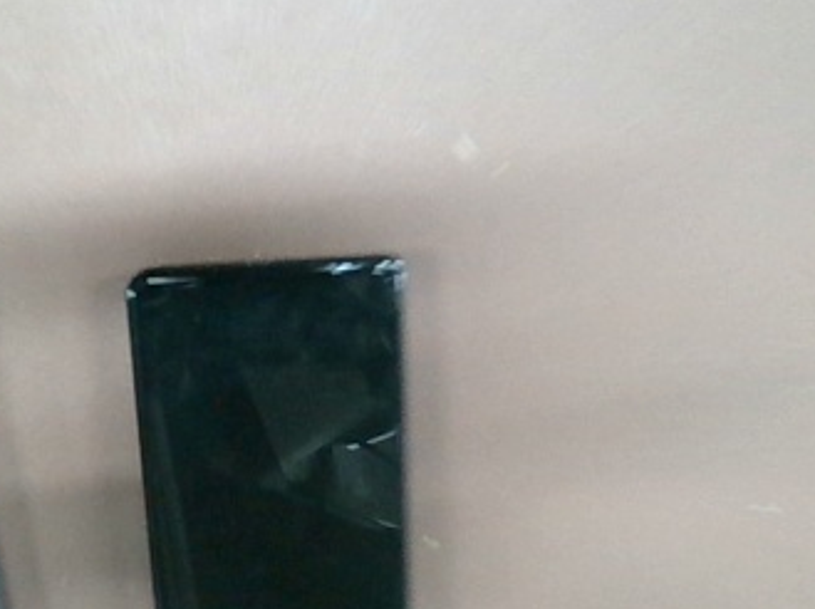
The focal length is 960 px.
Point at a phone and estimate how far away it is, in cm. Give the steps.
Location: (268, 365)
Endpoints: (148, 530), (403, 518)
Apparent span = √((403 − 148)² + (530 − 518)²) = 255 px
True span ≈ 6.8 cm
Depth = focal length × true span / apparent span = 960 × 6.8 / 255 = 25.6 cm
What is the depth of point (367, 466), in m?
0.25
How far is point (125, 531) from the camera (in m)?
0.27
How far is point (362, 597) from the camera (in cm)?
26.0
